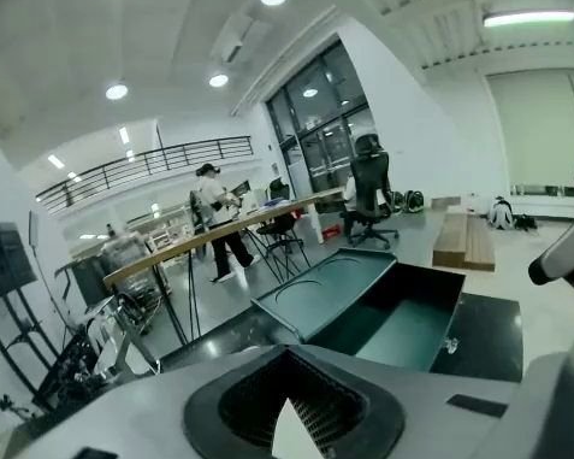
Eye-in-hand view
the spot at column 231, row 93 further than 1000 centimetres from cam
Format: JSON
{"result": false}
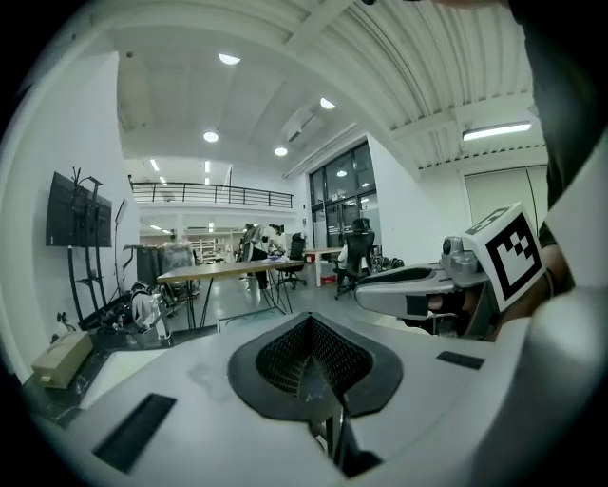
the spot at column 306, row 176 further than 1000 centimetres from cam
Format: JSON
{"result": false}
